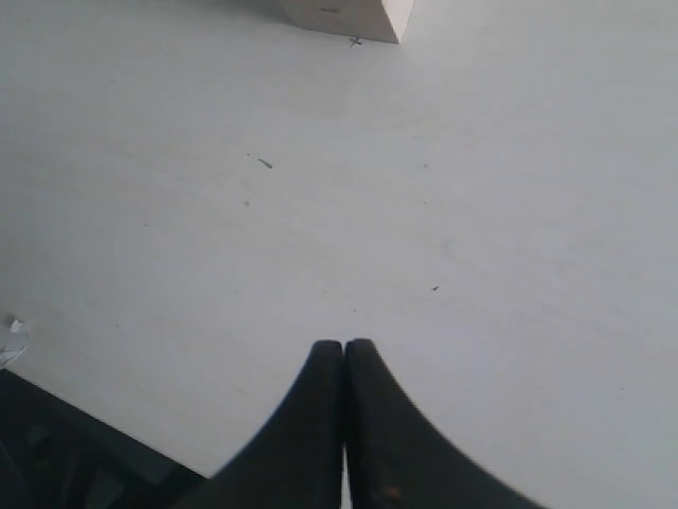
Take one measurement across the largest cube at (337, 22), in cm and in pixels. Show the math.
Actual size ≈ 8.3 cm
Endpoints: (292, 22), (407, 22)
Apparent size = 407 - 292 = 115 px
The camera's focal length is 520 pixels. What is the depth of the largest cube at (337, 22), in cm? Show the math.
Distance = focal length · actual size / apparent size = 520 · 8.3 / 115 = 37.5 cm
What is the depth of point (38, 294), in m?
0.43
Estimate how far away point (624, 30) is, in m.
0.31
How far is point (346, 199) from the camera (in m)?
0.35
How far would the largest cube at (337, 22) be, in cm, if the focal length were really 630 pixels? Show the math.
Distance = focal length · actual size / apparent size = 630 · 8.3 / 115 = 45.5 cm
